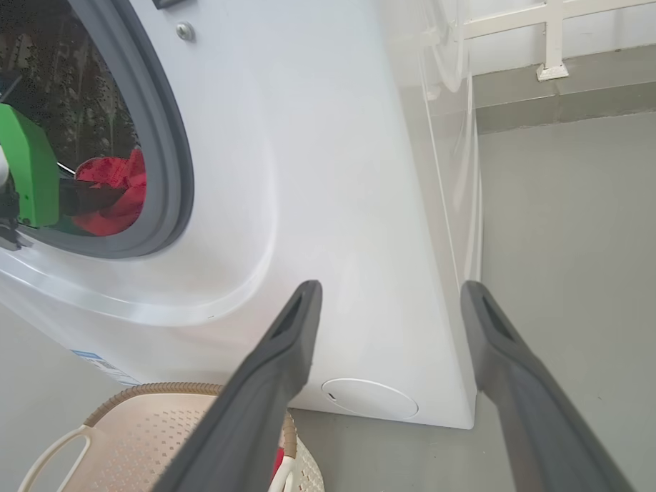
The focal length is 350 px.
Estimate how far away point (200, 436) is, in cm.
5.7
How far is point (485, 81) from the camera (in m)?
0.916
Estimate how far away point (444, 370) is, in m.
0.288
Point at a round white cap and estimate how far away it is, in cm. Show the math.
Position in the image: (369, 397)
Edge pixels: (322, 391), (417, 407)
Apparent size = √((417 − 322)² + (407 − 391)²) = 96 px
True size ≈ 10.1 cm
Distance from the camera = focal length × true size / apparent size = 350 × 10.1 / 96 = 36.8 cm
